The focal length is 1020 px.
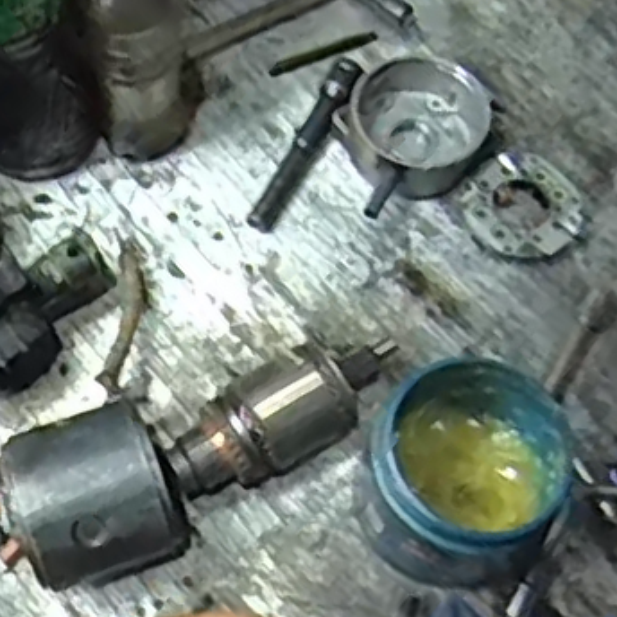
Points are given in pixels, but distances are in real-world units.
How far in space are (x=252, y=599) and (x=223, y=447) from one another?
0.274 feet

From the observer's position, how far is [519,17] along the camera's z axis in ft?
2.33

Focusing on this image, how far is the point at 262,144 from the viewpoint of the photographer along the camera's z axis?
25.72 inches

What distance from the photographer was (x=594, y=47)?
700 millimetres

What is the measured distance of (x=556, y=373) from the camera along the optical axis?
0.61 metres

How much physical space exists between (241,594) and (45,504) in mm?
127

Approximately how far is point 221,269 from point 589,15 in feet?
1.01

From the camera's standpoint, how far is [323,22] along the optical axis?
700mm

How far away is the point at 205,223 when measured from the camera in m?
0.63

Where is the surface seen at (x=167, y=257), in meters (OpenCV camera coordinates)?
(-0.086, -0.031, 0.616)

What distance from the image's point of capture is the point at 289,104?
66.5 centimetres

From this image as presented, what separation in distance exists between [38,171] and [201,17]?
6.53 inches

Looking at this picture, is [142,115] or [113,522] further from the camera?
[142,115]

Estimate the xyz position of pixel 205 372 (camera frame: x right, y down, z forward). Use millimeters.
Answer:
(-60, 37, 587)

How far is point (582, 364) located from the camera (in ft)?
2.02

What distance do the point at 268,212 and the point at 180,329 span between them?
0.300 feet

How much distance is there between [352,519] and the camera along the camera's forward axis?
557 mm

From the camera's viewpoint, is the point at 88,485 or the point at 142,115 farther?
the point at 142,115

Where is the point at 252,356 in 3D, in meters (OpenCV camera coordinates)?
(-0.034, 0.028, 0.594)

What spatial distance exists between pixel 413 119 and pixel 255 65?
0.11m
